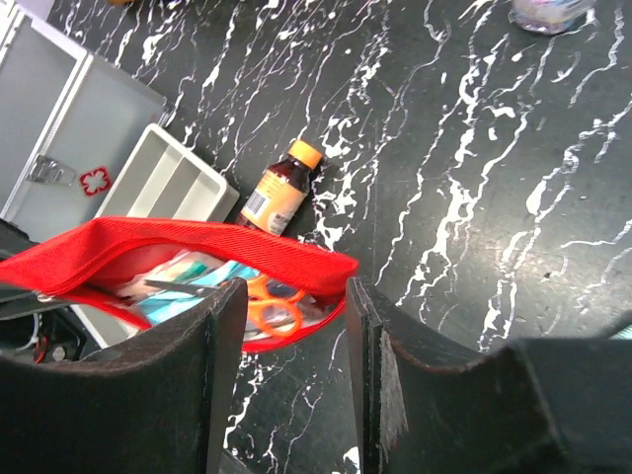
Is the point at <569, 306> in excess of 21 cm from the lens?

yes

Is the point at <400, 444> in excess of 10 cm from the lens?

no

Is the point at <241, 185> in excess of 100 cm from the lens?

no

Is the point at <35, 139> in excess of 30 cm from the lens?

yes

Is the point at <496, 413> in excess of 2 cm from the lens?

yes

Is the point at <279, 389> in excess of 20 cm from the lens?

yes

